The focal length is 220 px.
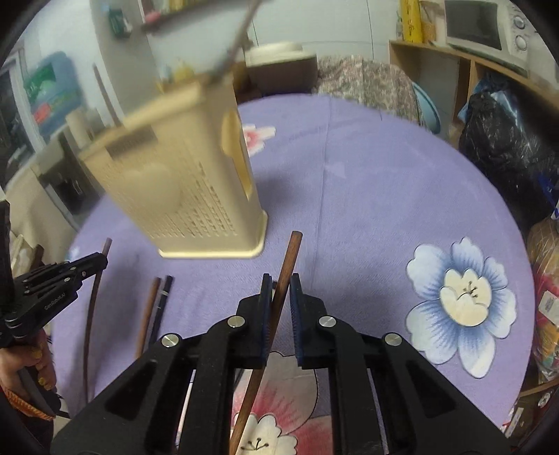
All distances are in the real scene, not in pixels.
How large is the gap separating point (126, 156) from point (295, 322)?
15.2 cm

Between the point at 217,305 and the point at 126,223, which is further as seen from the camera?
the point at 126,223

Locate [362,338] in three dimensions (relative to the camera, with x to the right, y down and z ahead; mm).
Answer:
(29, 40, 65)

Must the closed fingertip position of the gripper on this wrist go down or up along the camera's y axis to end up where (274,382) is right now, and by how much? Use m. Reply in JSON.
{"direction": "down", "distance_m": 0.079}

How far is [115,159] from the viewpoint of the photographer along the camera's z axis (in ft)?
0.40

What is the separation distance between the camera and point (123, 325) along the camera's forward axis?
173 mm

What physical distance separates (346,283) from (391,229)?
0.08 meters

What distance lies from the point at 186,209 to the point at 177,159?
0.05 m

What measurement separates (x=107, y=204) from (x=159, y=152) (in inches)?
14.89

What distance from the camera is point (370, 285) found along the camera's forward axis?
16.7 centimetres

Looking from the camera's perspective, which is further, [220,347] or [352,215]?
[352,215]

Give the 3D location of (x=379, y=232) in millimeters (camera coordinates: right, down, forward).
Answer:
(99, 7, 199)

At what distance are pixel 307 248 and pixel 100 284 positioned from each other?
0.29 metres

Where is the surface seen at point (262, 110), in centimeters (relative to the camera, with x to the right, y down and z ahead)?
(-4.1, -27.1, 45.4)

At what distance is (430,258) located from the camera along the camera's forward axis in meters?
0.17

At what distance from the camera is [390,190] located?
0.23 meters

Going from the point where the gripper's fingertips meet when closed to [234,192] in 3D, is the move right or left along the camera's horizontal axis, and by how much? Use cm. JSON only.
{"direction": "left", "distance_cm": 3.4}

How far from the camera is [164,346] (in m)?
0.06

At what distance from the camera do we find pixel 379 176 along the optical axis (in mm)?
252

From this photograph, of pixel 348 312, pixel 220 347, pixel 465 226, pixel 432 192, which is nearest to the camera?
pixel 220 347

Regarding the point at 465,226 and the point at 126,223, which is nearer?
the point at 465,226

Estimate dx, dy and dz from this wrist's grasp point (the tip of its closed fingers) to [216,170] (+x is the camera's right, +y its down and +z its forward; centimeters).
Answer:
(-4.3, -7.2, 0.3)

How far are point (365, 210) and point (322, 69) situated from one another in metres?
0.73

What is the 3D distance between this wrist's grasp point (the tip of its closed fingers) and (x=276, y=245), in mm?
86

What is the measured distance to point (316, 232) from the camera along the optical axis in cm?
21.5

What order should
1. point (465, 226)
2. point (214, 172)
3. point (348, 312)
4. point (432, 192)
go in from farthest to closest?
point (432, 192)
point (465, 226)
point (348, 312)
point (214, 172)

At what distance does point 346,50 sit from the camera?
0.79 meters
